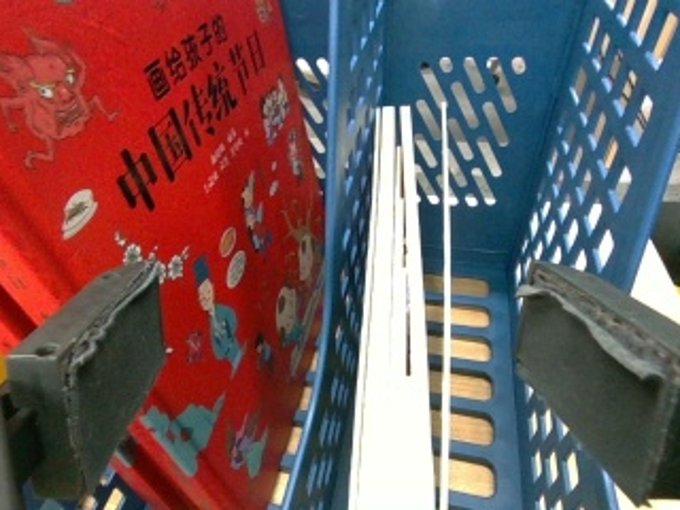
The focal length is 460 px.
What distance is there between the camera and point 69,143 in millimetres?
93

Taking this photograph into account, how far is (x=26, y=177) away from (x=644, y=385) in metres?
0.110

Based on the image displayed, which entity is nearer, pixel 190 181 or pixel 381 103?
pixel 190 181

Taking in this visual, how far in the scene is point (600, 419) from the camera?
79mm

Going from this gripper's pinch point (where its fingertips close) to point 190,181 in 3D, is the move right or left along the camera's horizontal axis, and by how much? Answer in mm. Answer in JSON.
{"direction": "left", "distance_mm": 45}

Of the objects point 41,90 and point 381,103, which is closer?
point 41,90

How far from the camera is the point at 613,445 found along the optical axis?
0.076 metres

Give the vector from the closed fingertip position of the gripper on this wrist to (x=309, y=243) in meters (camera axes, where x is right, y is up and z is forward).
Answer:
(-0.016, 0.013, 0.139)

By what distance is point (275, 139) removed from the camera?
204 mm

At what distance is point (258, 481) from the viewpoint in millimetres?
189

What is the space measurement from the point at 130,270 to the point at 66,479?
0.122 ft

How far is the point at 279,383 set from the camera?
21.2 cm

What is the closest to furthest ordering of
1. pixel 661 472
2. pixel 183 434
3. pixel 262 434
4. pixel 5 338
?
pixel 661 472
pixel 5 338
pixel 183 434
pixel 262 434

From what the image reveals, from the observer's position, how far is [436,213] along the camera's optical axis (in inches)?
11.17

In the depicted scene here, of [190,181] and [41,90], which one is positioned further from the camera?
[190,181]

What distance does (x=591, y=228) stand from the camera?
0.540 feet

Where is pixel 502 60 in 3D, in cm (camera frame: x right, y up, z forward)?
(7.4, 9.0, 21.9)

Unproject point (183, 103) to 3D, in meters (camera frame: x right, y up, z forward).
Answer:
(-0.047, 0.046, 0.134)

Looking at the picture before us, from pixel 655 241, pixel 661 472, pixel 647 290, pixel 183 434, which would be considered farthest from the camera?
pixel 655 241

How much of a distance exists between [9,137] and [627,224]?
5.91 inches

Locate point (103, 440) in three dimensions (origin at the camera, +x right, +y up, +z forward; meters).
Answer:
(-0.036, -0.029, 0.067)

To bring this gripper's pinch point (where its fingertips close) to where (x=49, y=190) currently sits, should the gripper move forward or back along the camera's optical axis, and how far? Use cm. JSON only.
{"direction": "back", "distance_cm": 2.4}

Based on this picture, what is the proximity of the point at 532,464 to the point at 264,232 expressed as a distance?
147 mm

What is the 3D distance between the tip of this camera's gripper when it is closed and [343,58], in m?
0.062

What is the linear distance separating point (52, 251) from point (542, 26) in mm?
212

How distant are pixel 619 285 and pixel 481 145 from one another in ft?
0.444

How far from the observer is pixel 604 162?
0.159 metres
